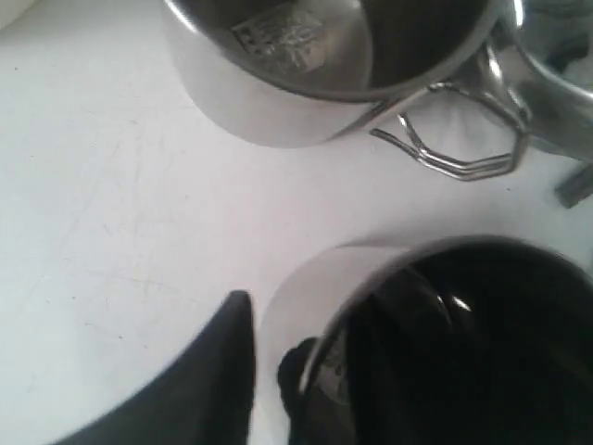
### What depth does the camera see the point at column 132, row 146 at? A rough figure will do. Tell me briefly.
16 centimeters from the camera.

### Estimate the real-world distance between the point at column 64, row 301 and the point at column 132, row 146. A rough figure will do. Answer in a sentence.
My estimate is 5 centimeters.

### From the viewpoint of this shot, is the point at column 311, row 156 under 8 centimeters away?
Nope.

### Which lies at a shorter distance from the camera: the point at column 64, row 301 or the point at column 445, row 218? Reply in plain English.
The point at column 64, row 301, by the look of it.

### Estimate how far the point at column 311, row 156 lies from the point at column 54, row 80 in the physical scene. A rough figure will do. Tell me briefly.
Around 9 centimeters, point to point.

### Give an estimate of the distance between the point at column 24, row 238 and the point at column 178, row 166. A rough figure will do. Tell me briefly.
Approximately 5 centimeters.

